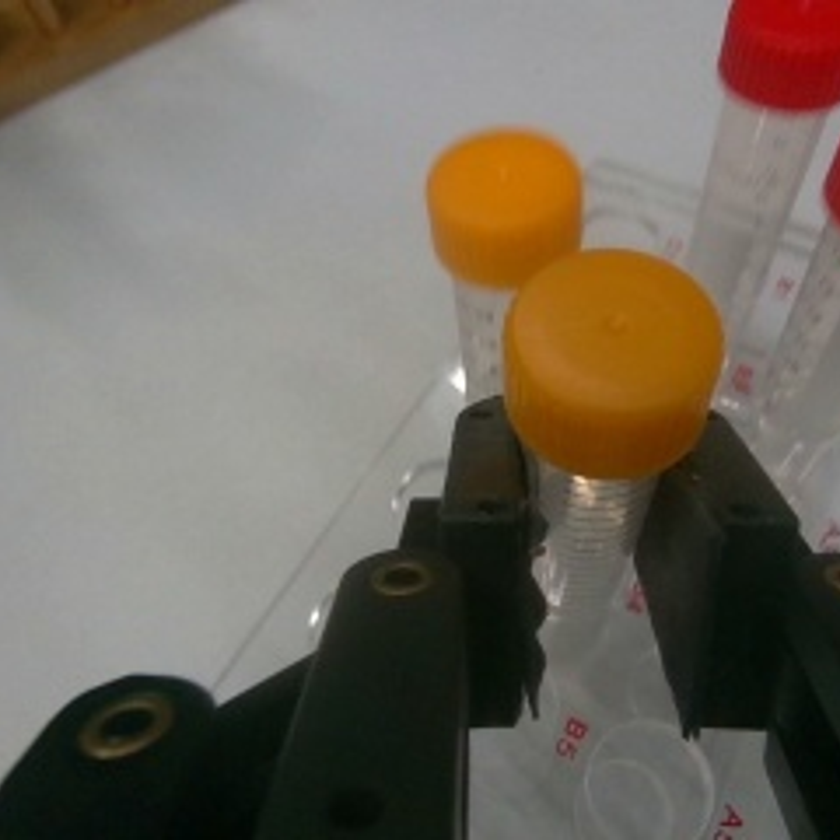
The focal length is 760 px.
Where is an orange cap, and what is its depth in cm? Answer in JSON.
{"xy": [610, 320], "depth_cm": 5.8}
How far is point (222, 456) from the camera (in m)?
0.22
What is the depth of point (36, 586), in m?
0.20
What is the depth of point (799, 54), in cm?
10.4
